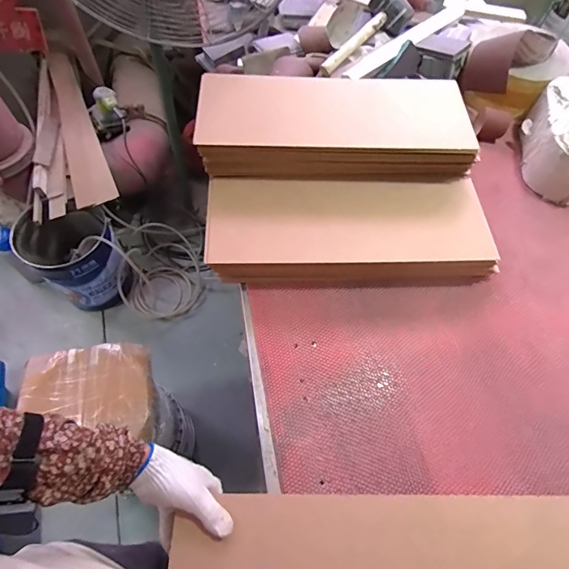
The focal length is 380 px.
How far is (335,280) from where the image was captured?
737 millimetres

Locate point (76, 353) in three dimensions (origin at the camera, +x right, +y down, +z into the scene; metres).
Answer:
(-0.472, 0.156, 0.868)

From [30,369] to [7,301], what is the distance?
2.494 ft

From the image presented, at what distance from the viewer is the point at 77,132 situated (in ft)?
4.386

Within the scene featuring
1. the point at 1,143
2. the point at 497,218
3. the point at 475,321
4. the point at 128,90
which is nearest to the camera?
the point at 475,321

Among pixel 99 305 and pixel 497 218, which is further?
pixel 99 305

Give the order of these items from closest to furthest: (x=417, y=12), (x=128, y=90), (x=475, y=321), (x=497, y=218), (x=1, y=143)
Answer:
(x=475, y=321) → (x=497, y=218) → (x=417, y=12) → (x=1, y=143) → (x=128, y=90)

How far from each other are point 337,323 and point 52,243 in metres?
1.203

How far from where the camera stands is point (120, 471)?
18.18 inches

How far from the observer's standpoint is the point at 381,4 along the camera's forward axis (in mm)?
996

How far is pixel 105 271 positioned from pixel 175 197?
1.712ft

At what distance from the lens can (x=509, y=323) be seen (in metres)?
0.723

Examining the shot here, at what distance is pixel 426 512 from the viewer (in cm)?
50.9

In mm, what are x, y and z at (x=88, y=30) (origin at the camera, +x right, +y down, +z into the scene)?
(-885, -1143, 1730)

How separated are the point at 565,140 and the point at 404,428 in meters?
0.671

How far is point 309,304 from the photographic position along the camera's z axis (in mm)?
736

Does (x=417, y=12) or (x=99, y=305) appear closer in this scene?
(x=417, y=12)

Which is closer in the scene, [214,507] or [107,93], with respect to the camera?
[214,507]

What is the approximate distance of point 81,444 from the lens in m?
0.439

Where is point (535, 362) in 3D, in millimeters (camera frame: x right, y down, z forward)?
(452, 140, 692)

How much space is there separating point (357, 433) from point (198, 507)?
27.3cm

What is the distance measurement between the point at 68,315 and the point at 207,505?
1222 mm

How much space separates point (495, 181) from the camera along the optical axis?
2.960 feet
